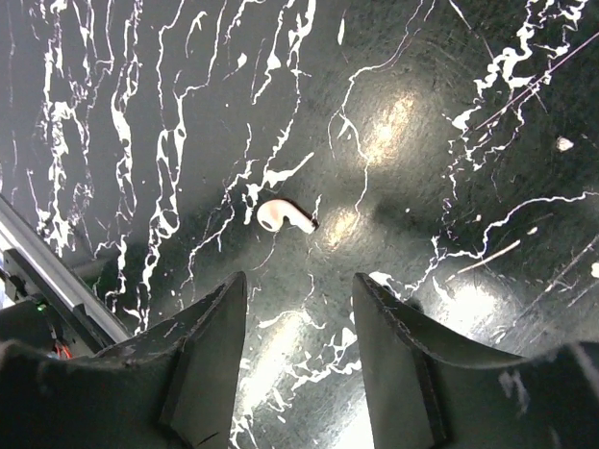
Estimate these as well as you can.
How much more distant than the surface at <389, 346> is the surface at <400, 214>? 9.0 centimeters
How much more distant than the surface at <458, 418> is the surface at <147, 43>? 18.4 centimeters
How much more distant than the surface at <562, 86> is the surface at <479, 225>? 2.5 centimeters
